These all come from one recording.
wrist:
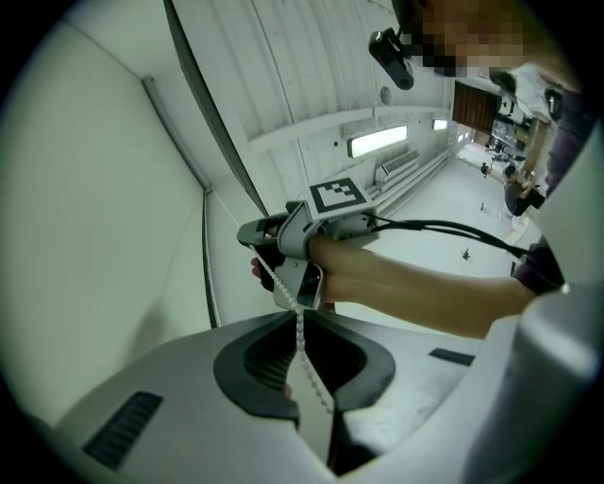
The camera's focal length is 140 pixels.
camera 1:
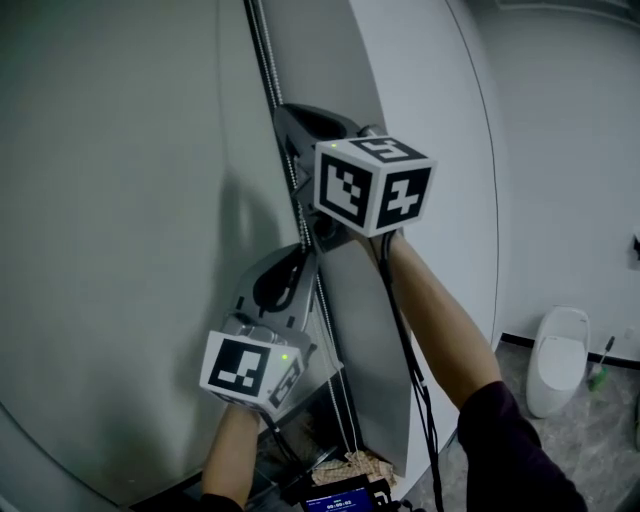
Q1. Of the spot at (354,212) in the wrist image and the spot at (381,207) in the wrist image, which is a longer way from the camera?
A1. The spot at (381,207) in the wrist image is deeper.

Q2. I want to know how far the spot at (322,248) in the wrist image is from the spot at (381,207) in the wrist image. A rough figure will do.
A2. About 2.33 m apart.

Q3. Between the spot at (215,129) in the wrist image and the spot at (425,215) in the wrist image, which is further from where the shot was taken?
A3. It's the spot at (425,215) in the wrist image.

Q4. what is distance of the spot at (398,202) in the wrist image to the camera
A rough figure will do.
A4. Depth: 2.36 m.

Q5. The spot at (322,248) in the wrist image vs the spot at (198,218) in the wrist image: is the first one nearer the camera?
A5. yes

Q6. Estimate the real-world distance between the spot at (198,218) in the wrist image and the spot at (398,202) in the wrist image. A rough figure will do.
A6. roughly 2.99 m

